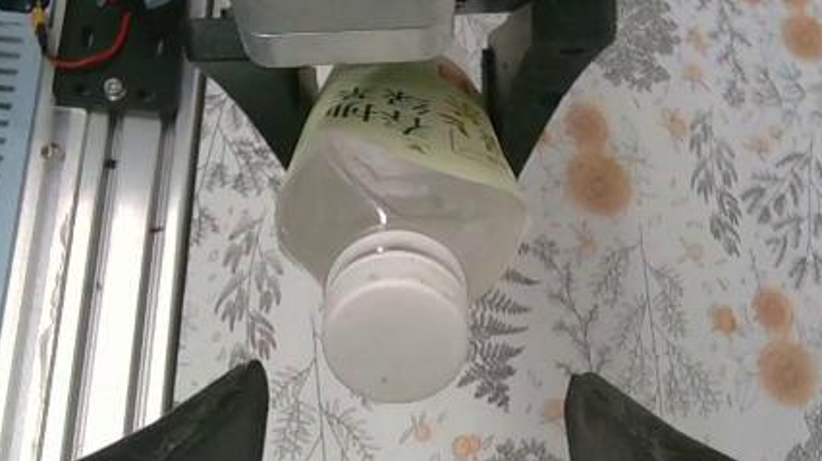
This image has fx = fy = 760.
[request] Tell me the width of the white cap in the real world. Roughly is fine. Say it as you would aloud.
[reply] One inch
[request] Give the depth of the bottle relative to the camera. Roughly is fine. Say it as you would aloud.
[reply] Seven inches
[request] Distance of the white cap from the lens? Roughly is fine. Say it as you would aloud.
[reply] Six inches
